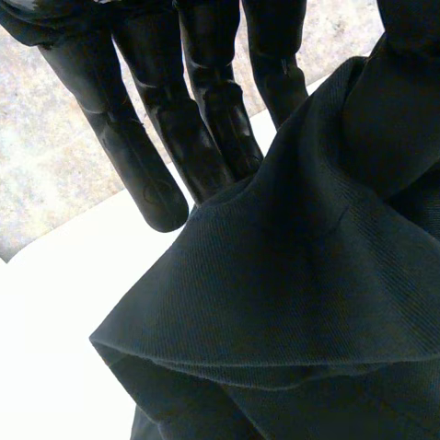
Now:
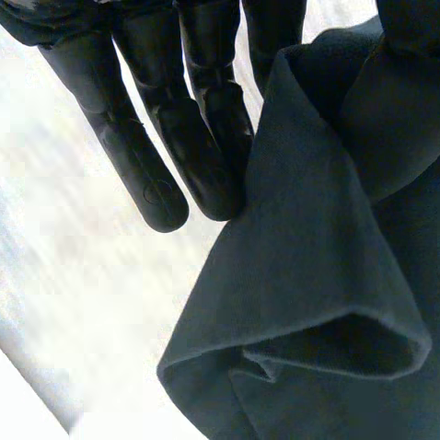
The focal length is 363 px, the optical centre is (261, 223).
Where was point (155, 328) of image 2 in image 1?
[75, 156]
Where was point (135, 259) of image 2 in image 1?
[47, 83]
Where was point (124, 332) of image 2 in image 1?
[43, 159]
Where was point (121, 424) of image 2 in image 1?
[49, 241]
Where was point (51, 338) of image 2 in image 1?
out of view
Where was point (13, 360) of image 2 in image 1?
out of view
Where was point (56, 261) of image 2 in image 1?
out of view
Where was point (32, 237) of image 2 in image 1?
out of view
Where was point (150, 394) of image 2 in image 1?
[75, 218]
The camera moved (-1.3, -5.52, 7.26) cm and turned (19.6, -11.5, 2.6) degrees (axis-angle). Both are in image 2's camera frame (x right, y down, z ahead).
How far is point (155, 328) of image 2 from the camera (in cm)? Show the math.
Match in image 1: (75, 156)
Lens distortion: small
With the camera's turn undone = (75, 156) rotated by (-19.6, 11.5, -2.6) degrees = (160, 288)
Shift in y = 288 - 328 = -40 px
Pixels from centre = 288 - 223 = 65 px
Depth = (focal length * move down - pixels from centre * move ahead) / shift = (363 * (-5.52) - 65 * 7.26) / (-40) = (-2003.76 - 471.9) / (-40) = -2475.66 / (-40) = 61.9 cm
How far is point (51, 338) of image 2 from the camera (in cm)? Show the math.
Match in image 1: out of view, so can't triangulate
Estimated depth ≈ 58.2 cm
